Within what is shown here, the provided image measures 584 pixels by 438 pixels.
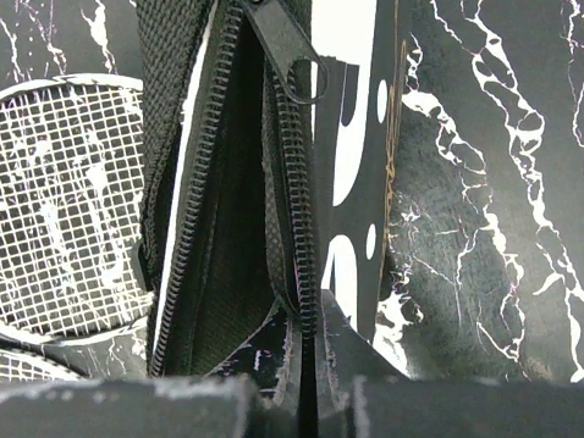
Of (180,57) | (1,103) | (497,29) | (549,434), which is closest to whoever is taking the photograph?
(549,434)

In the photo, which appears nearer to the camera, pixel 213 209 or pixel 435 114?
pixel 213 209

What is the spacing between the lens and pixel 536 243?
33.2 centimetres

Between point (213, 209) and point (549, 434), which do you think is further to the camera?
point (213, 209)

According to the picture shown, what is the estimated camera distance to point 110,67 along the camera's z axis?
363 mm

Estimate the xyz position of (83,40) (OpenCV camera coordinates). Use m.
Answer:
(-0.153, -0.131, 0.364)

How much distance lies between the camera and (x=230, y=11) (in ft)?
0.331

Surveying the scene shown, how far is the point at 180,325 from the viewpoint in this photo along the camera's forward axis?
119 millimetres

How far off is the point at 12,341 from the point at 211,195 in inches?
14.17

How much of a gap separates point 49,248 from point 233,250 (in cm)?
30.6

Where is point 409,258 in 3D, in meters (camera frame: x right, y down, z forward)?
(0.086, 0.028, 0.343)

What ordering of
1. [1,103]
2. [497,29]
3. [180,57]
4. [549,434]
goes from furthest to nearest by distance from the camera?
1. [1,103]
2. [497,29]
3. [180,57]
4. [549,434]

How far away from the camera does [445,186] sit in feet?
1.107

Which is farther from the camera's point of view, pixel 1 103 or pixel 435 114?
pixel 1 103

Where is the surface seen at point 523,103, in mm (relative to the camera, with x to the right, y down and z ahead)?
(161, -81, 327)

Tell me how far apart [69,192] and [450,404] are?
1.266 ft

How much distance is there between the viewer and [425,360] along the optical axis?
0.347 m

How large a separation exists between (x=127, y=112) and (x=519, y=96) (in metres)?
0.282

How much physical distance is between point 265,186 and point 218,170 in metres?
0.012

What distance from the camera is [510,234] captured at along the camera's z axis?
1.095 ft

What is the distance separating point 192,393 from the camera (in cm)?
3.4

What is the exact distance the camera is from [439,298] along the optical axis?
0.343 meters

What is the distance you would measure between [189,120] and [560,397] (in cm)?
9.4
